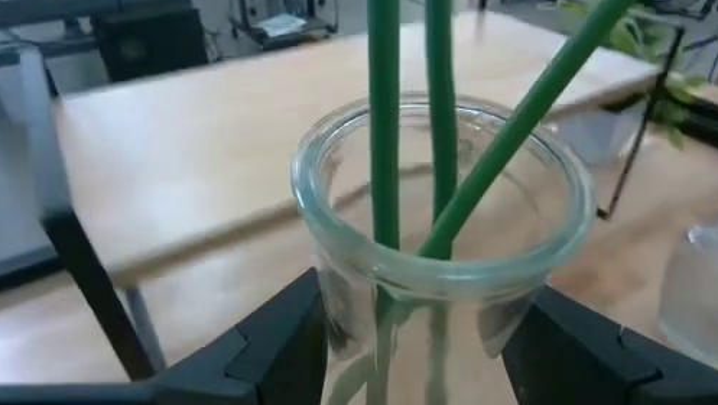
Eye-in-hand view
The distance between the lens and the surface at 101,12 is 238.8 cm.
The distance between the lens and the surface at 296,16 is 346.1 cm.
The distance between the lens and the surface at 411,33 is 47.0 cm.
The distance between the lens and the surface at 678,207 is 45.0 cm.
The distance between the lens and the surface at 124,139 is 27.7 cm.
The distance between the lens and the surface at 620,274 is 38.1 cm.
